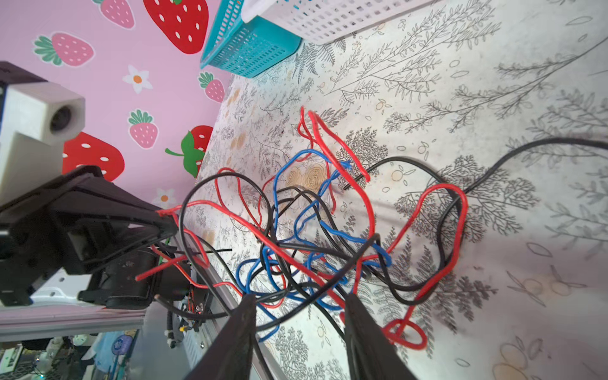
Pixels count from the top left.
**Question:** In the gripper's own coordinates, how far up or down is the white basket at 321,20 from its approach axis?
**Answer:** 0.134 m up

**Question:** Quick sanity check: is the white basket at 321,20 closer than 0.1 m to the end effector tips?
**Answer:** no

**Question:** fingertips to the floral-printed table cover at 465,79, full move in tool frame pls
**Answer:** 0.123 m to the right / 0.082 m up / 0.108 m forward

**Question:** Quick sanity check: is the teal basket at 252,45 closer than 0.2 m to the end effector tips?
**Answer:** no

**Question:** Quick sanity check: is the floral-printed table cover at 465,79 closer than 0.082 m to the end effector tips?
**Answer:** no

